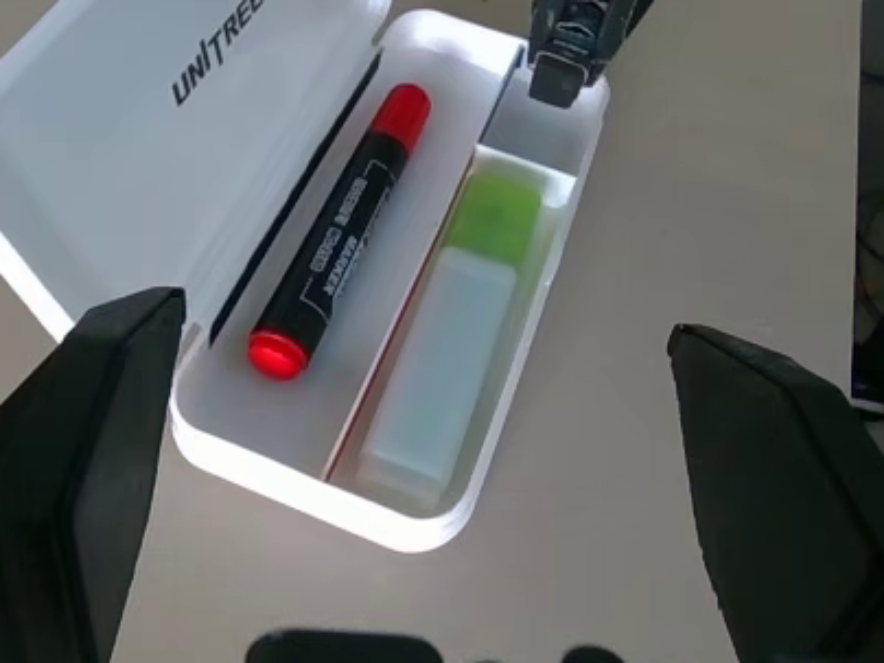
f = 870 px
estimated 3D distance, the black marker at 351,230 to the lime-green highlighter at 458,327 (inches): 2
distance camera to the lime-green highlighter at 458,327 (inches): 10
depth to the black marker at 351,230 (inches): 10
